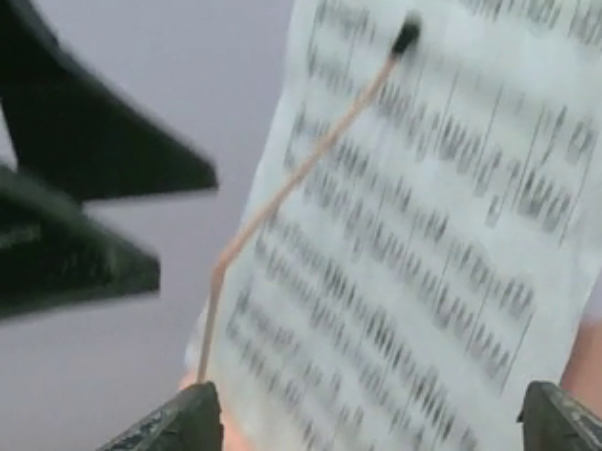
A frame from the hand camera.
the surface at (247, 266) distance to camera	365 mm.
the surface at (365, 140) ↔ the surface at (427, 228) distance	53 mm.
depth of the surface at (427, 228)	244 mm.
